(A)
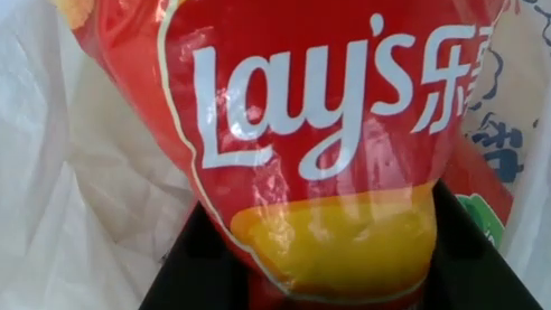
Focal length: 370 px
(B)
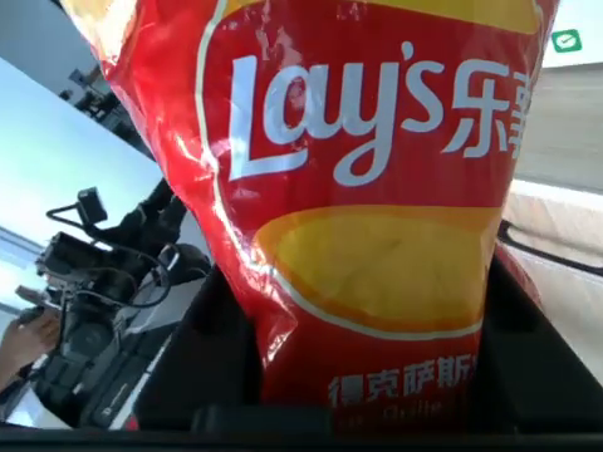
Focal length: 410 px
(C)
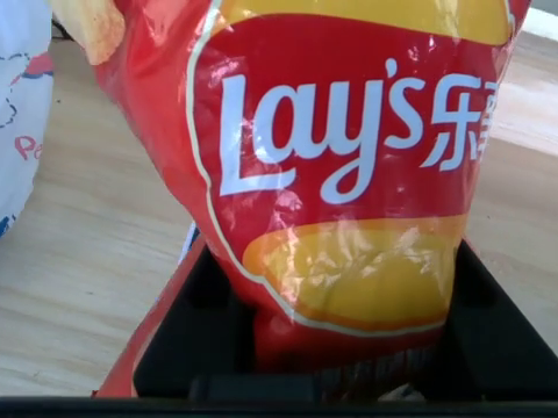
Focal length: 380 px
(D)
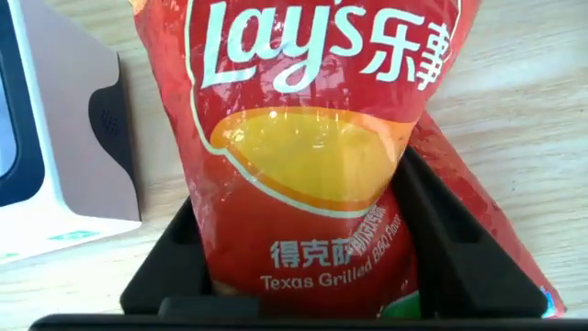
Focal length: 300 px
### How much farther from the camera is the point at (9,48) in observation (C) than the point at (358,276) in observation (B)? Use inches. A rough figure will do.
5

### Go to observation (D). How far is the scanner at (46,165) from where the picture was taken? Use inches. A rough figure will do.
4

